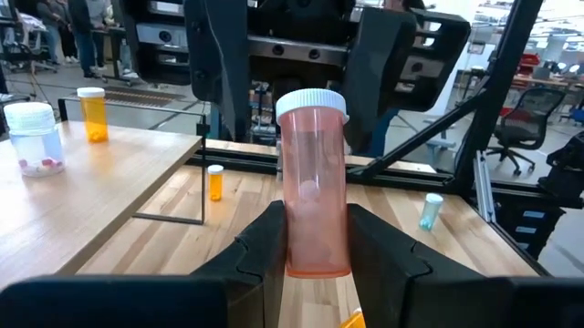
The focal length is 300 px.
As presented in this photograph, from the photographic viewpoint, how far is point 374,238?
0.077 meters

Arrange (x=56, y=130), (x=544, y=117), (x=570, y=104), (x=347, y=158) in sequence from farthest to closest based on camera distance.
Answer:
(x=570, y=104), (x=544, y=117), (x=347, y=158), (x=56, y=130)

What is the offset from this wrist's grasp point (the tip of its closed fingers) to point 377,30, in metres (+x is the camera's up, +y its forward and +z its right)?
(0.085, 0.032, 0.030)

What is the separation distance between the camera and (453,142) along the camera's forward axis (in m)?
1.788

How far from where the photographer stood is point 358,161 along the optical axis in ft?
2.596

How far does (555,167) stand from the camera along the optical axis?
0.682m

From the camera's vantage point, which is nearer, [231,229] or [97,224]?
[97,224]

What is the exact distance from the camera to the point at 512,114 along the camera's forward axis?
138.09 inches

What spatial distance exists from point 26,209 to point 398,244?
281mm

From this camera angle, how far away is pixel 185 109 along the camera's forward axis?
3.770m

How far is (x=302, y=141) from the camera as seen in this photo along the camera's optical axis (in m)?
0.103

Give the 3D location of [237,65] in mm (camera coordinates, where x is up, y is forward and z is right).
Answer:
(43, 125, -24)

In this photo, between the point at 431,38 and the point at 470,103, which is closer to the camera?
the point at 431,38

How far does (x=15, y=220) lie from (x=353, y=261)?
0.252m

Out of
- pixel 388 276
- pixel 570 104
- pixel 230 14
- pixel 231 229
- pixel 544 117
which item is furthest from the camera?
pixel 570 104

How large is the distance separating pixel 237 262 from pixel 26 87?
489.6 cm

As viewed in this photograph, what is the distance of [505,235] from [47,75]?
223.04 inches

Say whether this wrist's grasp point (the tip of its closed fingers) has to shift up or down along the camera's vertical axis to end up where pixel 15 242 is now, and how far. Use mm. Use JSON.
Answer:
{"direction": "down", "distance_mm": 32}

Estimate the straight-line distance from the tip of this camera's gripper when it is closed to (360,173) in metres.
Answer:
0.582

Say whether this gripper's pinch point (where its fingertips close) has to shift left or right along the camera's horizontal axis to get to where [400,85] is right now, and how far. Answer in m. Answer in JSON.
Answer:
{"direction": "right", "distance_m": 0.054}

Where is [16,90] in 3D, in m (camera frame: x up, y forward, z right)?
(0.903, 3.483, -3.296)

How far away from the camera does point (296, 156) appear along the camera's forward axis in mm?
102

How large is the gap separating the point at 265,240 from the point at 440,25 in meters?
0.156

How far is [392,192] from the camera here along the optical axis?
66.0 centimetres

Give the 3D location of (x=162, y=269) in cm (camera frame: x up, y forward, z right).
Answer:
(-13.3, 37.8, -16.9)

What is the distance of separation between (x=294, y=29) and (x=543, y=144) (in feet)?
14.697

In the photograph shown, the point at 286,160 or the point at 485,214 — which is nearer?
the point at 286,160
